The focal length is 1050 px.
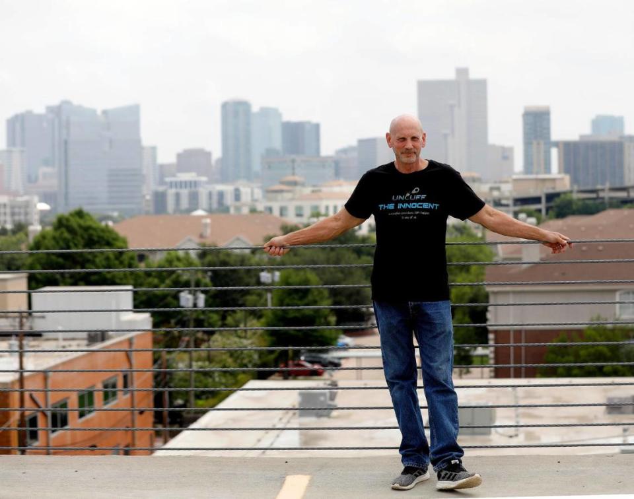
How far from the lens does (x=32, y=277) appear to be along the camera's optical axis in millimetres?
55250

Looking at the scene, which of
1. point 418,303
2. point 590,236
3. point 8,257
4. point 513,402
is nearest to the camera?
point 418,303

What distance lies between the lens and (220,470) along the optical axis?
492cm

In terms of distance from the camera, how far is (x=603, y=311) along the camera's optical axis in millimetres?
44250

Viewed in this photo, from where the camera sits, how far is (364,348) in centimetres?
521

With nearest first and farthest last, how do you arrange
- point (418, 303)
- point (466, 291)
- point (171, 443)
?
point (418, 303) → point (171, 443) → point (466, 291)

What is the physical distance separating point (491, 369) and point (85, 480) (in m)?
40.1

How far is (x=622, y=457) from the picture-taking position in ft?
16.3

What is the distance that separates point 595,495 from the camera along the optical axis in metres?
4.31

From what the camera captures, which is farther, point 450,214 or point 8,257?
point 8,257

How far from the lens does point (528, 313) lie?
40.8 m

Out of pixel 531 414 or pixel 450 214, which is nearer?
pixel 450 214

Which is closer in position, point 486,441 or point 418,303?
point 418,303

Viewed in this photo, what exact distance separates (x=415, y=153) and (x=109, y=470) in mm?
2086

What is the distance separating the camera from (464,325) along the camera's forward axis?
5.07 meters

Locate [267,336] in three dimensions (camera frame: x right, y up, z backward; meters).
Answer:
(-2.33, -4.11, -49.59)

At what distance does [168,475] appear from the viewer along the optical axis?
190 inches

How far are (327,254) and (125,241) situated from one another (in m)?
12.8

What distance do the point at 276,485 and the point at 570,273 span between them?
38.4m

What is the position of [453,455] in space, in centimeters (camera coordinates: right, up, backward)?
(58, -87, -443)

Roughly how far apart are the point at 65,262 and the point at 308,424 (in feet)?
78.2

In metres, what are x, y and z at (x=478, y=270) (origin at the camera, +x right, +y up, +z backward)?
(9.92, -1.28, -64.31)

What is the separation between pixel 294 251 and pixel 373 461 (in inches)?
2487
